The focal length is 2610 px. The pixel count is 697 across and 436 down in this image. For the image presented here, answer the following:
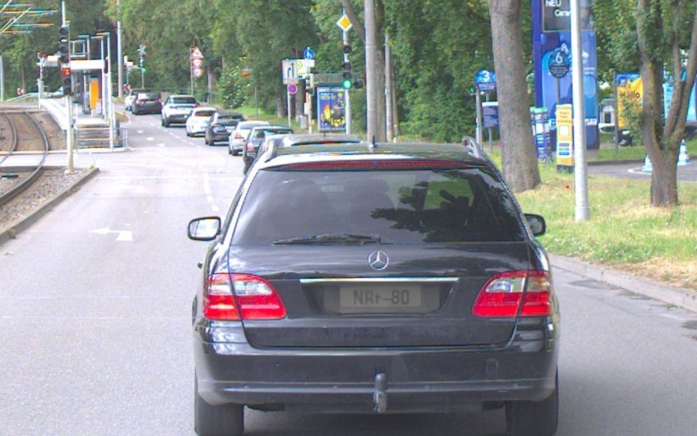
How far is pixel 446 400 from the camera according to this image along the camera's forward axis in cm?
1159

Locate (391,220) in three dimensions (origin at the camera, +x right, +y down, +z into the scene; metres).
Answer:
(0.19, 0.01, 11.65)

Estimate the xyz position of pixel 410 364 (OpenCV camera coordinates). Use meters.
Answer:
(0.27, 0.65, 11.64)

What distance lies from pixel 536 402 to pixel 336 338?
93 cm

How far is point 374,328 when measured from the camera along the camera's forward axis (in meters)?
11.5

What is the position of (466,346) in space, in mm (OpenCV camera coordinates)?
(522, 563, 11624)

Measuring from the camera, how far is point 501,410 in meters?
11.7

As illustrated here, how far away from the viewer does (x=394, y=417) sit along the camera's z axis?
11685mm

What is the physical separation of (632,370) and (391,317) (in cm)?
561

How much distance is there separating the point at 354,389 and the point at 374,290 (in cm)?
45

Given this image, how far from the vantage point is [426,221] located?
1176 centimetres

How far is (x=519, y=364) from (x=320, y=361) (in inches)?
35.0

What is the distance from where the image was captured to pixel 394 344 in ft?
38.2

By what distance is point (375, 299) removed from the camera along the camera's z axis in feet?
38.3

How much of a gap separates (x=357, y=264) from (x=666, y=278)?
13400 millimetres

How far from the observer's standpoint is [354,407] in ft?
37.6

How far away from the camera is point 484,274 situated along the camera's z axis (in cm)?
1169
